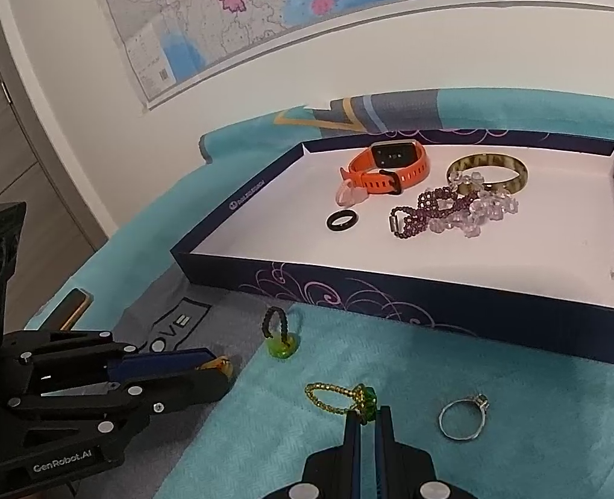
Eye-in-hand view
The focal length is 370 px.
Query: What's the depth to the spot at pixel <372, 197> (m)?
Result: 0.283
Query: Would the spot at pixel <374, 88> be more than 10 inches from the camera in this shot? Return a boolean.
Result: True
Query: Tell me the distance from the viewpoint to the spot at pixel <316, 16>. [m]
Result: 0.390
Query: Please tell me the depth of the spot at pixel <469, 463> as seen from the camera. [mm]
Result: 104
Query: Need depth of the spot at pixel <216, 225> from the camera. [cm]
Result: 30.3
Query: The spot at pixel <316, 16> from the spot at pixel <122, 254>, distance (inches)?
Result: 14.4
